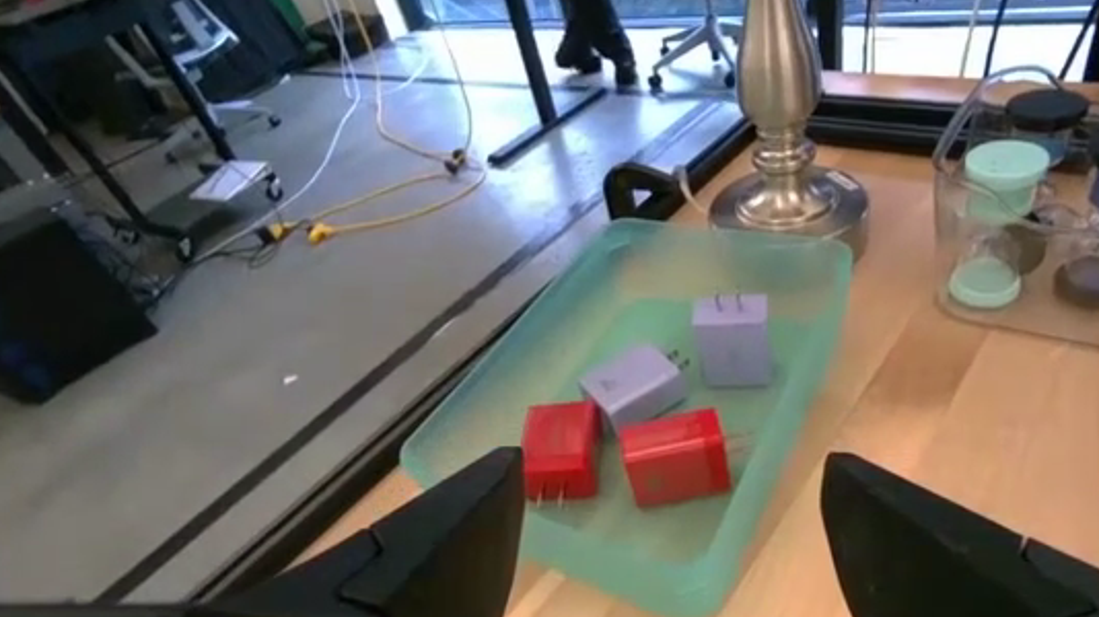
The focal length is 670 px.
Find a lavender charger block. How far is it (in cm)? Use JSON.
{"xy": [733, 344], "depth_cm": 41.6}
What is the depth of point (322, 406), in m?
1.88
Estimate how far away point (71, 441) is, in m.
2.02
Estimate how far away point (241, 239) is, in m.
2.82
